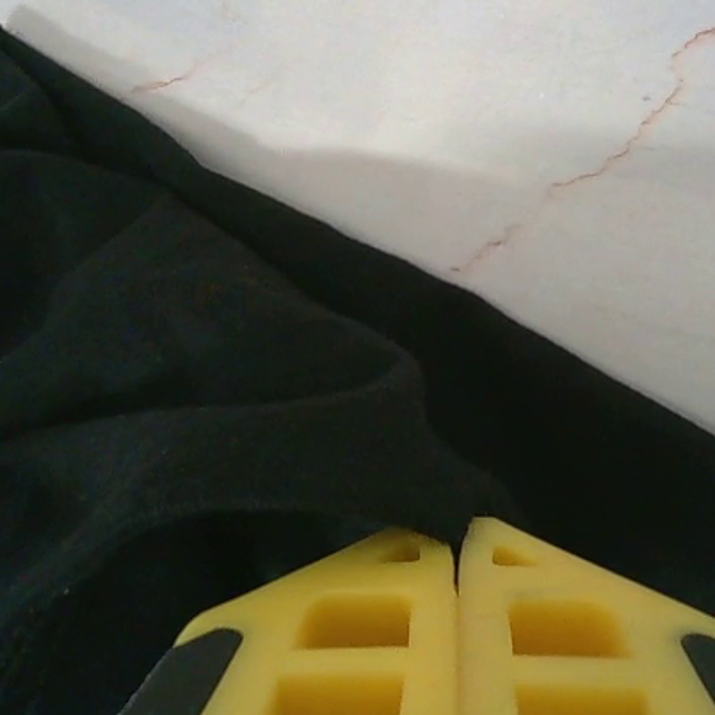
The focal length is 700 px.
Q1. The black cloth near <153, 376> on the left side of the tool?
A1. Yes.

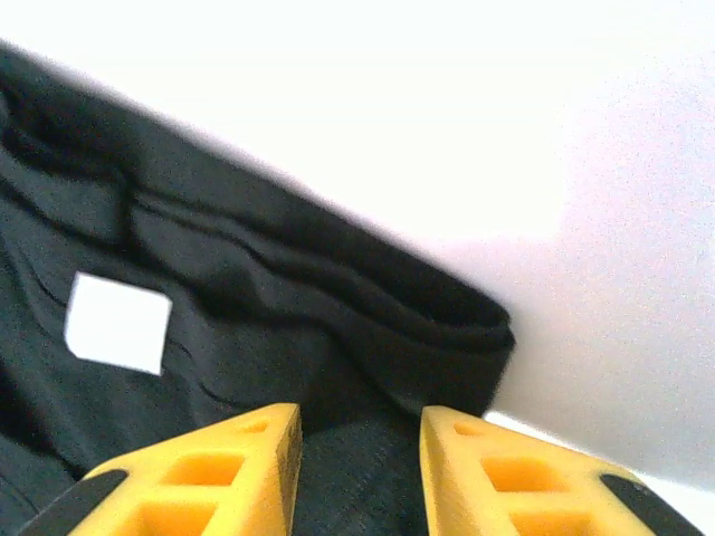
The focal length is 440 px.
Q2. The white label near <116, 324> on the left side of the tool?
A2. Yes.

